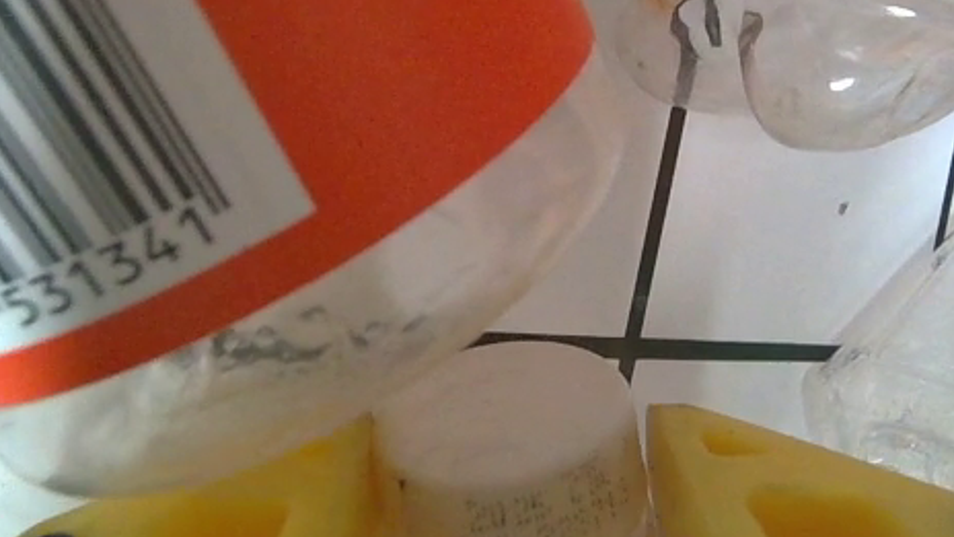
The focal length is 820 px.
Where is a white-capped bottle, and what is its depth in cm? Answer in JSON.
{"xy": [508, 521], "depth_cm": 7.4}
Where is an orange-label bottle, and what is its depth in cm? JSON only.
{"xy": [149, 58], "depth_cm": 3.8}
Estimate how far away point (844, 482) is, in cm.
7.0
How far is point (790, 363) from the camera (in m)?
0.173
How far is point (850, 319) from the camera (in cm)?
18.3
